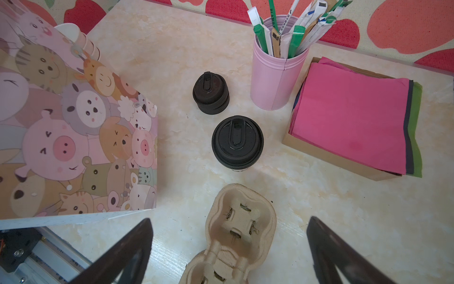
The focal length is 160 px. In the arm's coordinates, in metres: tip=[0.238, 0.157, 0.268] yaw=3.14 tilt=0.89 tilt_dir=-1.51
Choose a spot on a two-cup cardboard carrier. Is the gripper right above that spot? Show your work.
Two-cup cardboard carrier: at (242, 219)
Where the gripper would land: (237, 218)
Offset right in the picture: about 0.010 m
Offset up in the picture: about -0.001 m
Picture right, in the arm's axes = (cos(yaw), sin(yaw)) = (cos(3.14), sin(3.14)) = (-1.000, 0.002)
Picture up, in the arm's axes = (-sin(yaw), cos(yaw)) = (-0.002, -1.000)
Move = offset right * picture right + offset up * picture up = 0.010 * (-1.000, 0.002) + (-0.001) * (-0.002, -1.000) = (-0.010, 0.001) m
New position = tip + move = (0.238, 0.157) + (-0.010, 0.001) = (0.228, 0.158) m
Distance to move = sqrt((-0.010)^2 + 0.001^2) = 0.010 m
Lined up (within 0.02 m)? 0.010 < 0.02, so yes
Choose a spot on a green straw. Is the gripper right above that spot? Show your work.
Green straw: at (272, 14)
Where the gripper would land: (237, 218)
Offset right in the picture: about 0.074 m
Offset up in the picture: about 0.326 m
Picture right, in the arm's axes = (cos(yaw), sin(yaw)) = (cos(3.14), sin(3.14)) = (-1.000, 0.002)
Picture up, in the arm's axes = (-sin(yaw), cos(yaw)) = (-0.002, -1.000)
Move = offset right * picture right + offset up * picture up = 0.074 * (-1.000, 0.002) + 0.326 * (-0.002, -1.000) = (-0.075, -0.326) m
New position = tip + move = (0.238, 0.157) + (-0.075, -0.326) = (0.163, -0.169) m
Distance to move = sqrt((-0.075)^2 + (-0.326)^2) = 0.335 m
Lined up (within 0.02 m)? 0.335 >= 0.02, so no
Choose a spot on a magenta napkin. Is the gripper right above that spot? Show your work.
Magenta napkin: at (351, 117)
Where the gripper would land: (237, 218)
Offset right in the picture: about 0.247 m
Offset up in the picture: about 0.183 m
Picture right, in the arm's axes = (cos(yaw), sin(yaw)) = (cos(3.14), sin(3.14)) = (-1.000, 0.002)
Picture up, in the arm's axes = (-sin(yaw), cos(yaw)) = (-0.002, -1.000)
Move = offset right * picture right + offset up * picture up = 0.247 * (-1.000, 0.002) + 0.183 * (-0.002, -1.000) = (-0.247, -0.183) m
New position = tip + move = (0.238, 0.157) + (-0.247, -0.183) = (-0.009, -0.026) m
Distance to move = sqrt((-0.247)^2 + (-0.183)^2) = 0.307 m
Lined up (within 0.02 m)? 0.307 >= 0.02, so no
